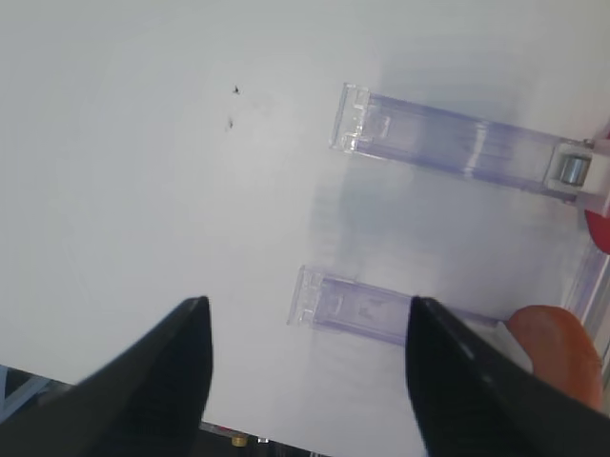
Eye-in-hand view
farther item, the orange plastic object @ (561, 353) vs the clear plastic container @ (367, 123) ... clear plastic container
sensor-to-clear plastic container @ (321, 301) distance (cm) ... 30.0
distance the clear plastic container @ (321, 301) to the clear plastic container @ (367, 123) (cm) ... 11.6
